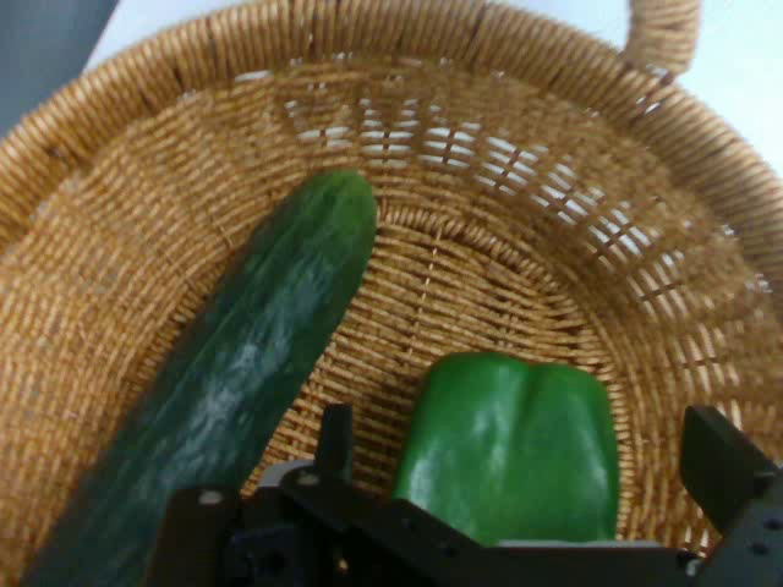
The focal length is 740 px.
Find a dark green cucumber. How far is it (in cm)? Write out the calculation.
Location: (245, 391)
Edges: (165, 363), (271, 436)
Size in the image = √((271 − 165)² + (436 − 363)²) = 129 px
Physical size ≈ 3.9 cm
Depth = focal length × physical size ÷ size in the image = 740 × 3.9 ÷ 129 = 22.4 cm
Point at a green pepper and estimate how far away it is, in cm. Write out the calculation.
Location: (514, 446)
Edges: (404, 449), (617, 449)
Size in the image = 617 − 404 = 213 px
Physical size ≈ 5.9 cm
Depth = focal length × physical size ÷ size in the image = 740 × 5.9 ÷ 213 = 20.5 cm
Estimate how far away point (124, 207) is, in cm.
25.9
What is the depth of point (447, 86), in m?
0.249
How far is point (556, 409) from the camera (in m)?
0.207
